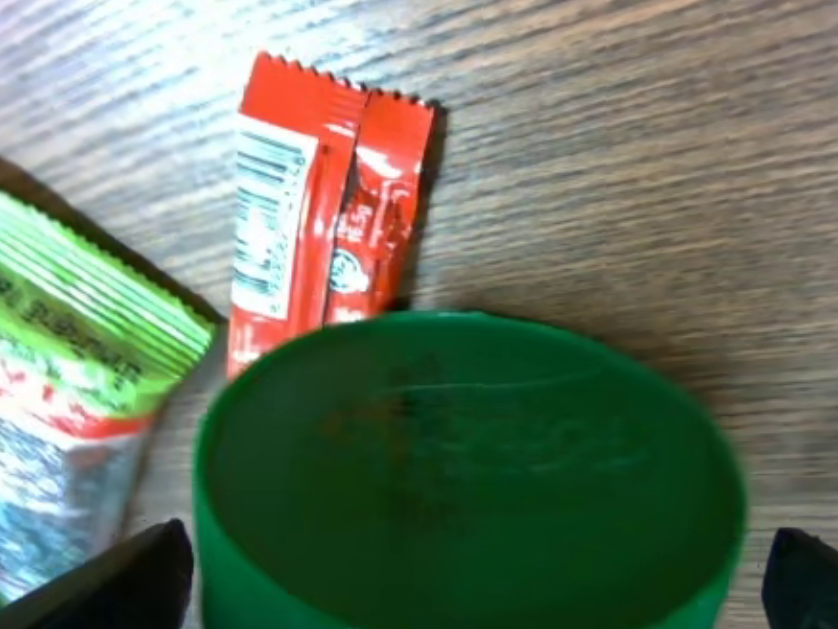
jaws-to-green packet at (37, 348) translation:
3.5 inches to the left; 0.6 inches up; 1.5 inches forward.
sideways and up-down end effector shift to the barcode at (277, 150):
1.3 inches to the left; 2.2 inches up.
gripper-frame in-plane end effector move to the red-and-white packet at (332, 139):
0.9 inches to the left; 2.2 inches up.
